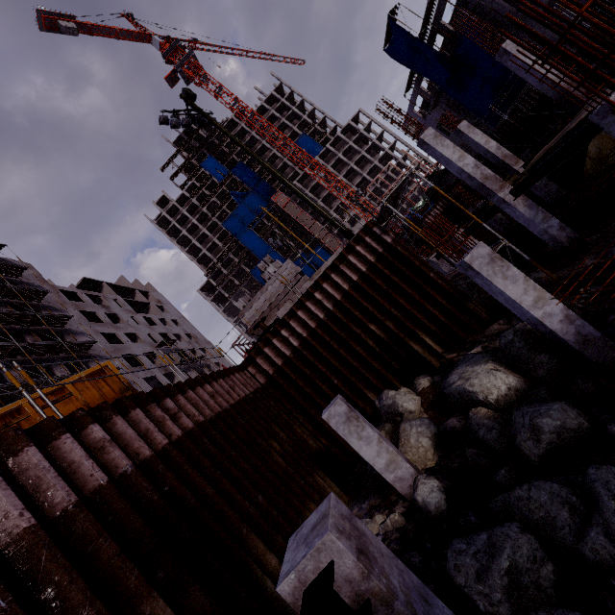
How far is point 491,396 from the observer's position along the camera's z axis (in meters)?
7.47

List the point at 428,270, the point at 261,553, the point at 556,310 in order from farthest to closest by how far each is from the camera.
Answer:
the point at 428,270, the point at 556,310, the point at 261,553

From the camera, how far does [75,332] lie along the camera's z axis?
34.0 meters

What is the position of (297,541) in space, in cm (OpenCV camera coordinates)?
(-9, 206, 271)

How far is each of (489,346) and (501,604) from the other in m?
7.34

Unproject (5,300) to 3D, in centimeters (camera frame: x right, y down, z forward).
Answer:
(-2952, -70, 3003)

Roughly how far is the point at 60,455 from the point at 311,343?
8.75 metres

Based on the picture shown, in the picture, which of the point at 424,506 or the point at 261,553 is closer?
the point at 261,553

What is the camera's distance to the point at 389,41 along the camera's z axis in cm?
3519

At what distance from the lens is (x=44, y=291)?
33.0 meters

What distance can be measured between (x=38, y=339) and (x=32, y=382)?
103ft

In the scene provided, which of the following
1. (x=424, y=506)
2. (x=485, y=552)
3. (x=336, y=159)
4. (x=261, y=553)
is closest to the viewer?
(x=485, y=552)

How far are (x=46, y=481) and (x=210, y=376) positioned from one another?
5.98 metres

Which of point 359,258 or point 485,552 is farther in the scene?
point 359,258

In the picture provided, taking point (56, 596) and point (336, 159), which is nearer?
point (56, 596)

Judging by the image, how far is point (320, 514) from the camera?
273 cm

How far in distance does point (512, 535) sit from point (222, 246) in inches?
3181

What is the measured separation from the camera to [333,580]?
2.13 metres

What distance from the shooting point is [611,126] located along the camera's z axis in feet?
24.8

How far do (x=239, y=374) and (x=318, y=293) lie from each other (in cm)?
435

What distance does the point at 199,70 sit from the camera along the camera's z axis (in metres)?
72.4

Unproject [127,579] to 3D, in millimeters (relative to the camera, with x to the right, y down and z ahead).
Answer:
(-2018, 3051, 3443)

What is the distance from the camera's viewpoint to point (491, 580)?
4.11 metres
